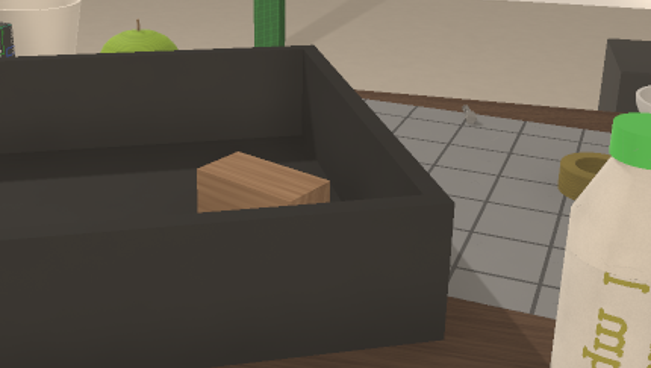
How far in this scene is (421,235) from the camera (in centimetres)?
40.1

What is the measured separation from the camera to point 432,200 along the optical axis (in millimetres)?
400

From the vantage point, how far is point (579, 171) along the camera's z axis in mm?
582

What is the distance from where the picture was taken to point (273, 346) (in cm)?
40.6

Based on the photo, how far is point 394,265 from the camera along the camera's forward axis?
0.404 m

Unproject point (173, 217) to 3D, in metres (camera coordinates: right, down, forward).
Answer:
(-0.068, 0.015, 0.377)

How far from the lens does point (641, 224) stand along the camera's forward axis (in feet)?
1.063

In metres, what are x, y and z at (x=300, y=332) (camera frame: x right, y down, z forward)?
(-0.012, 0.070, 0.407)

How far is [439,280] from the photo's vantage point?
0.414 meters

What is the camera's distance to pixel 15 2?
2.700ft

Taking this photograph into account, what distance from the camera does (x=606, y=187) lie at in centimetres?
33.4

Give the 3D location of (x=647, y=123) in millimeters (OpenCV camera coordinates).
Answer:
(126, -24, 332)
